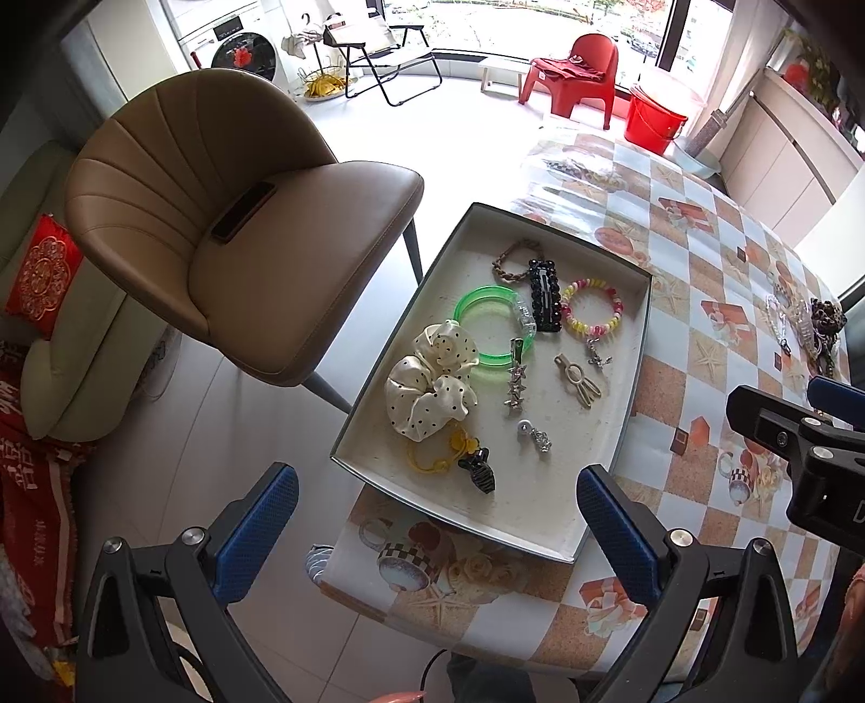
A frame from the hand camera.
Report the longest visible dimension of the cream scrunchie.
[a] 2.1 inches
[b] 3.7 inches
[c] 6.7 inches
[b]

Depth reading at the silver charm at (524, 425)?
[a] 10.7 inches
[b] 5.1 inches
[a]

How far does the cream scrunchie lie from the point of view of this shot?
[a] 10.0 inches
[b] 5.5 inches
[a]

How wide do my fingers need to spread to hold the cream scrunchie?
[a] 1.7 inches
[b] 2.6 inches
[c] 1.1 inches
[b]

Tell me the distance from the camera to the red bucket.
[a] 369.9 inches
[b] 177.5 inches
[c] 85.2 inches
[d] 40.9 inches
[d]

